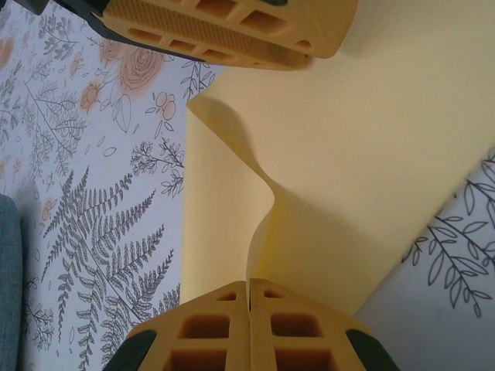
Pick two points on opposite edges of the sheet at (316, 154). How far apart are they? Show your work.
Actual size ≈ 10.0 cm
Edges: (187, 151), (480, 159)
Size in pixels = √((480 - 187)² + (159 - 151)²) = 293 px
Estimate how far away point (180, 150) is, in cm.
13.7
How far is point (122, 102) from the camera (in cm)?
17.5
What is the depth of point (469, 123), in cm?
7.5
